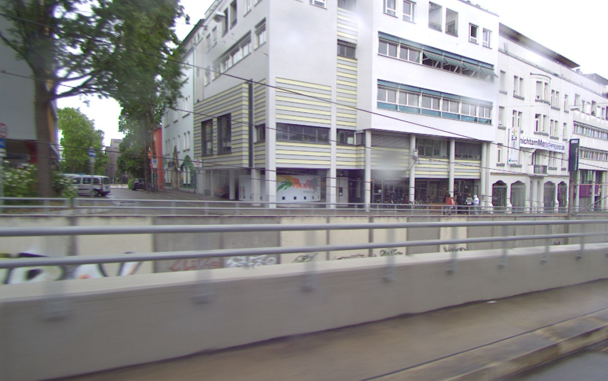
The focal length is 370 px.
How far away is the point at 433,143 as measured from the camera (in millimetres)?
34687

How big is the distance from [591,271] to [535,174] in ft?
139

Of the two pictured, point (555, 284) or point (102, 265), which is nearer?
point (555, 284)

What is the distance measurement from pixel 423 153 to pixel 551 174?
23965 mm

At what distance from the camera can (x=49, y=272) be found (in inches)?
384

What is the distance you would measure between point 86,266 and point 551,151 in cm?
5108

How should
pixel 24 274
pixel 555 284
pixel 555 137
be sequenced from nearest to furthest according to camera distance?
pixel 555 284
pixel 24 274
pixel 555 137

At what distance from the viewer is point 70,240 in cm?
1003

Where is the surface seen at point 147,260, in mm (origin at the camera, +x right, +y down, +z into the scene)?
(-4436, 1893, 10778)

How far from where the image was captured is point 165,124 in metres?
54.2

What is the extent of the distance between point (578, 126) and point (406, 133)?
35824 millimetres

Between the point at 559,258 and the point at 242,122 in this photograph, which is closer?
the point at 559,258

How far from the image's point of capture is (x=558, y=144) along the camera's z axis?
45.2m

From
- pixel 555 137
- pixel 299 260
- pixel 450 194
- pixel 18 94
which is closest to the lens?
pixel 299 260

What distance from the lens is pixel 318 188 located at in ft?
103

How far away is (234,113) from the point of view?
28.0m

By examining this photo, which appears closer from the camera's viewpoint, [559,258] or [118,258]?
[559,258]

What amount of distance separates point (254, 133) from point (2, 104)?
47.6 feet

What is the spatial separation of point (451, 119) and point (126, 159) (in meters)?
58.3

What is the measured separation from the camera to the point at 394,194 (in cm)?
3045

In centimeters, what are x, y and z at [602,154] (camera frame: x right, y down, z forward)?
(4666, -549, 5691)

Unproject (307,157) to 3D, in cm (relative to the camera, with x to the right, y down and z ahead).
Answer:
(25, -226, 2688)

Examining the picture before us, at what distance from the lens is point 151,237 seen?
10824 mm
